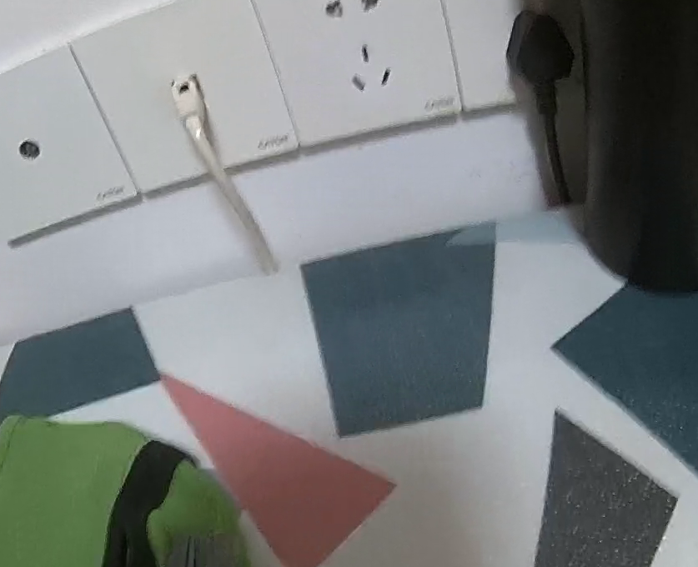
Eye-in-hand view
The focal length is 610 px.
### What's the 3D distance point (229, 42) to the mat at pixel (395, 338)? Measure in cm.
15.2

### What's the straight distance from point (359, 57) over to point (82, 518)? Measure in cm.
23.8

### Distance from camera: which is greater, the mat at pixel (395, 338) or point (311, 553)?
mat at pixel (395, 338)

### What depth would a depth sensor at the camera report for point (500, 252)? Measure in cm.
31.2

### What's the depth to point (613, 506)? Measure in cm.
20.1

